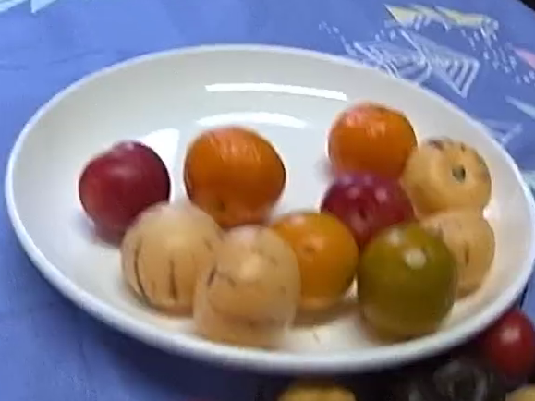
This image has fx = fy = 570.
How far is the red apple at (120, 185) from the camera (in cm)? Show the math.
Actual size: about 3.9 cm
Opposite edges: (87, 212), (158, 156)
Size in pixels = sqrt((158 - 87)^2 + (212 - 156)^2) = 90 px
Distance from the camera = focal length * actual size / size in pixels = 570 * 3.9 / 90 = 24.7 cm
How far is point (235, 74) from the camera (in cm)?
34.9
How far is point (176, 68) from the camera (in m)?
0.339
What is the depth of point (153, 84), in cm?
33.0
